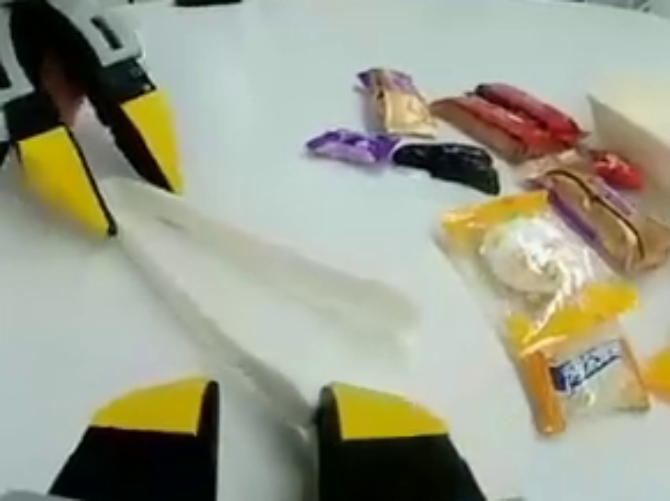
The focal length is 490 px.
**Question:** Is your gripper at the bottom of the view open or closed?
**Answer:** Your gripper is open, with a clear gap between its two yellow-tipped fingers.

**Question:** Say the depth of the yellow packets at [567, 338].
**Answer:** 138 mm

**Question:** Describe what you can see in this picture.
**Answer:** Several wrapped snacks in yellow, brown, red, purple and black packaging lie on a white surface, beside a pale, bag-like item near two black grippers with yellow fingertips.

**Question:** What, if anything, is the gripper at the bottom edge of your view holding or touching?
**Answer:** Nothing is clamped between your fingers, but the edge of a pale, bag-like item appears to touch the right one.

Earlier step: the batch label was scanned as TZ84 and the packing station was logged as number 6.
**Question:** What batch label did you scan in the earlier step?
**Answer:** The batch label you scanned was TZ84.

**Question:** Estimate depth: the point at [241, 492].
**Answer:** 107 mm

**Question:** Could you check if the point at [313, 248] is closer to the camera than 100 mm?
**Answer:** No

